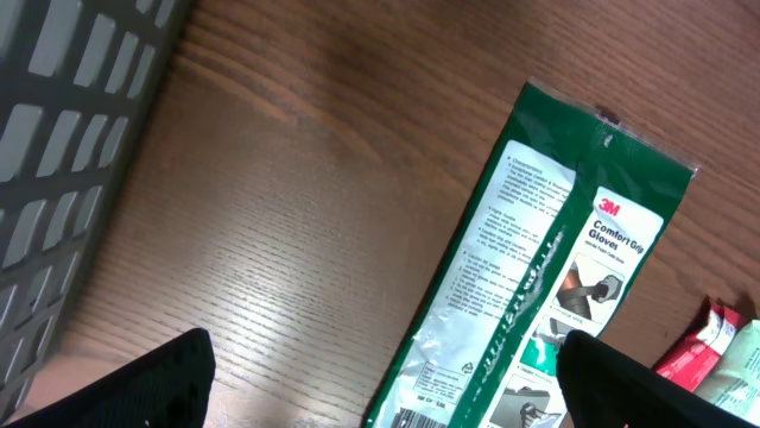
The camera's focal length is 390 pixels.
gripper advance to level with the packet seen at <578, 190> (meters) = 0.166
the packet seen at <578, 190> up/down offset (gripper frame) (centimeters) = 2.6 down
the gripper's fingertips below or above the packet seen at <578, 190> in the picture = below
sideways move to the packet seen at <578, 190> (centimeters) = 13.0 right
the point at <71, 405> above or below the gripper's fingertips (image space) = below
